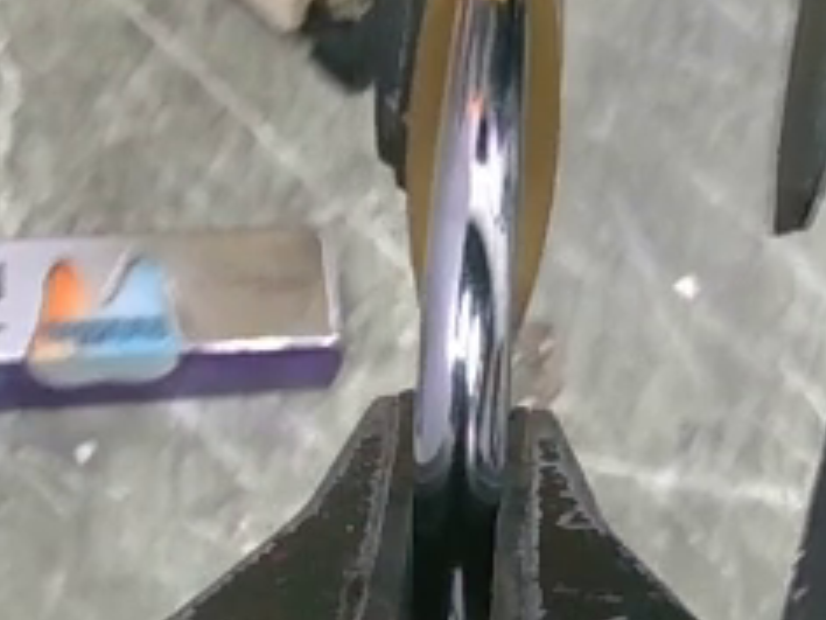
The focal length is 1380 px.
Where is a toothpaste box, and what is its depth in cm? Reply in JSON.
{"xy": [61, 320], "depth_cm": 45.8}
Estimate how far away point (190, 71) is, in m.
0.566
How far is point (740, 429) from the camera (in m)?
0.541
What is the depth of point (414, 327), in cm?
53.1
